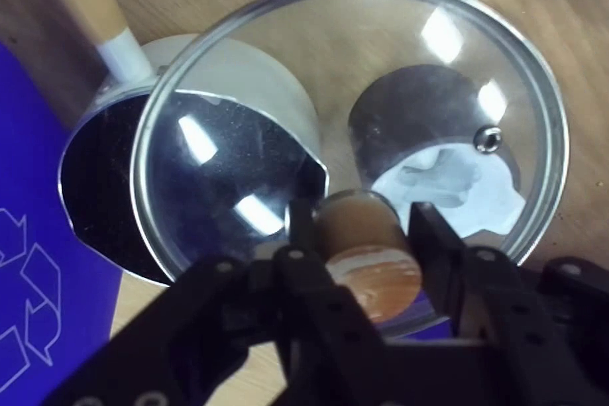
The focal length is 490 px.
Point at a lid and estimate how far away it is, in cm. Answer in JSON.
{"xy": [431, 93], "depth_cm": 20.0}
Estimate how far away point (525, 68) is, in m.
0.190
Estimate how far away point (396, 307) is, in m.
0.161
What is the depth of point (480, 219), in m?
0.222
